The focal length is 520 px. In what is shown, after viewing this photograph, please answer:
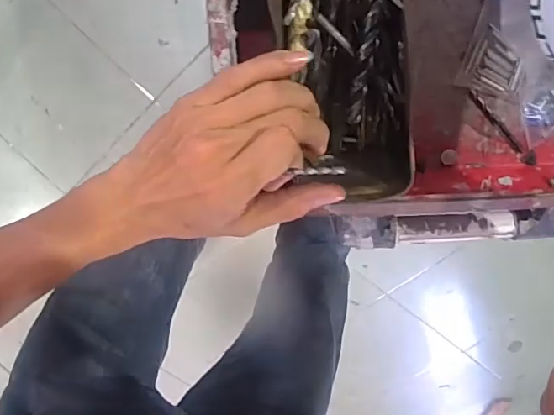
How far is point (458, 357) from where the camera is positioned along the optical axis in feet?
5.10

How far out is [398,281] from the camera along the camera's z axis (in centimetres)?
137.4

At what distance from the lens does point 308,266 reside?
65.9 centimetres

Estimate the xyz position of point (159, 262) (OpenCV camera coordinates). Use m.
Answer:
(-0.137, 0.068, 0.597)

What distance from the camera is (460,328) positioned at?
4.904ft

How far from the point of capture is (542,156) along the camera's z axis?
1.269 feet

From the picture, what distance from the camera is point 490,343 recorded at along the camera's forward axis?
152.1 centimetres

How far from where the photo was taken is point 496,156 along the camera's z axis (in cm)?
39.4

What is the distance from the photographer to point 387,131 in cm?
36.5

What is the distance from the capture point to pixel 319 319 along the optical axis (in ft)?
2.04
